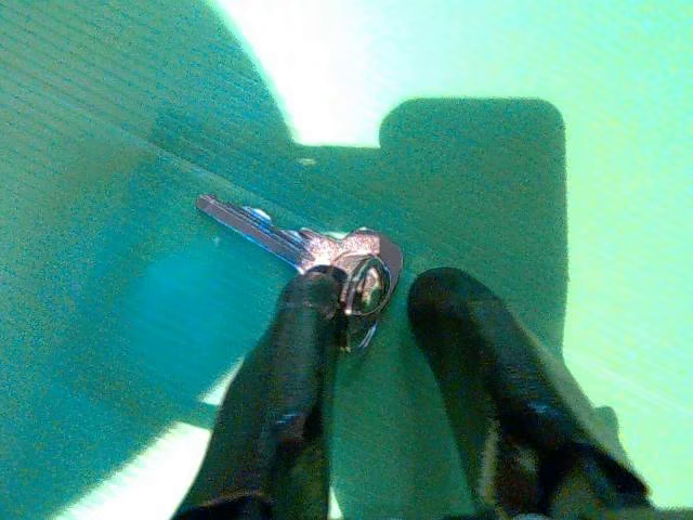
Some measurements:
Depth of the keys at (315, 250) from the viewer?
~10.3 cm.
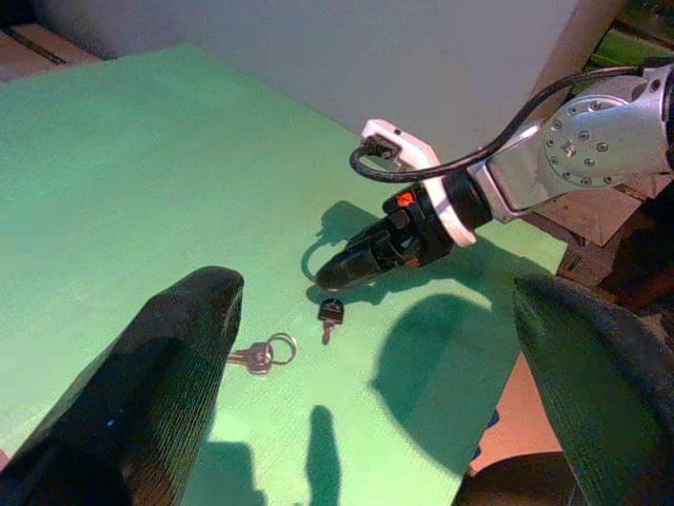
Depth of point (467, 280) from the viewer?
~39.3 cm.
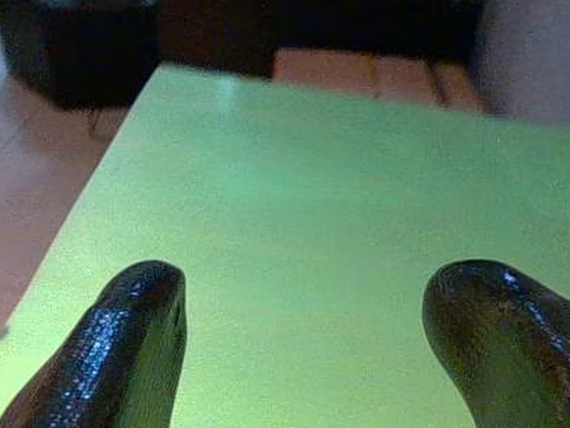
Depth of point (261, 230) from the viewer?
~40.2 cm.
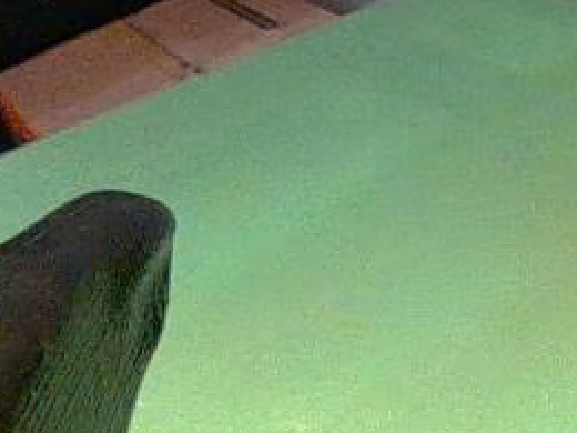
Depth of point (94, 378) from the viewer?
~8.2 cm.
